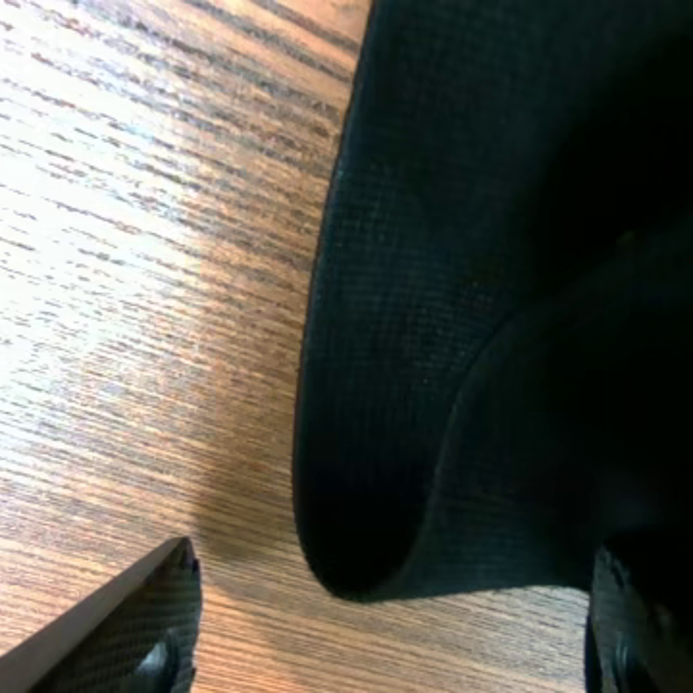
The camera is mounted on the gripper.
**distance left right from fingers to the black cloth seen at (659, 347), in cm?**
Right by 3.4cm

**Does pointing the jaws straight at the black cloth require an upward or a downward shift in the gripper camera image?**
Up

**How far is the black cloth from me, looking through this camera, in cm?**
7.9cm

